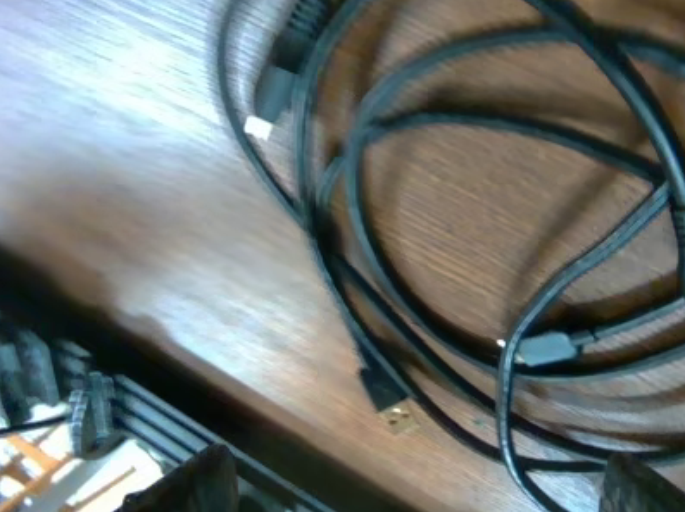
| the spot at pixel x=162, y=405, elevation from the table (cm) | 2 |
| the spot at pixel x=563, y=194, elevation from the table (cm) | 0 |
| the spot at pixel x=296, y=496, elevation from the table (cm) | 2 |
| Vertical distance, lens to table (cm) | 16 |
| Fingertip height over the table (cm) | 11 |
